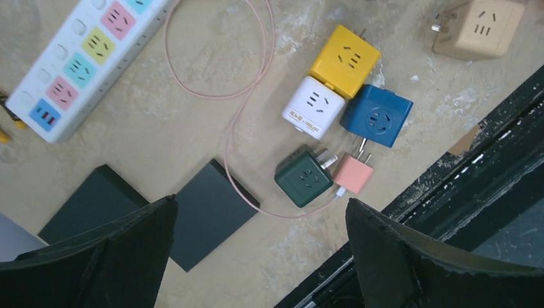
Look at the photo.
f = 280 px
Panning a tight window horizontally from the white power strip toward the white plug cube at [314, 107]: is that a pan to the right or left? Right
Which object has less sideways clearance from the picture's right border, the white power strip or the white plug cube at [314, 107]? The white plug cube
